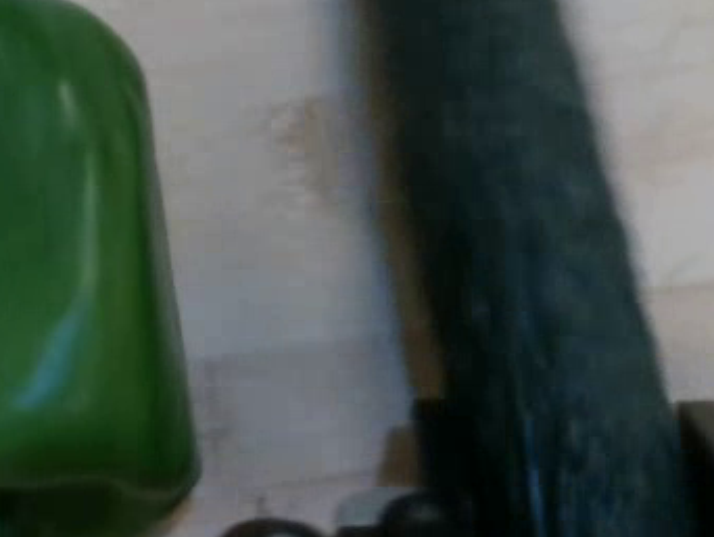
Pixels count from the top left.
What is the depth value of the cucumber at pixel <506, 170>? 6.6 in
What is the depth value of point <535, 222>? 6.5 in
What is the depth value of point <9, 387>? 6.2 in
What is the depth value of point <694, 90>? 9.4 in
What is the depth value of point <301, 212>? 9.1 in
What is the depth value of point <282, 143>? 9.3 in
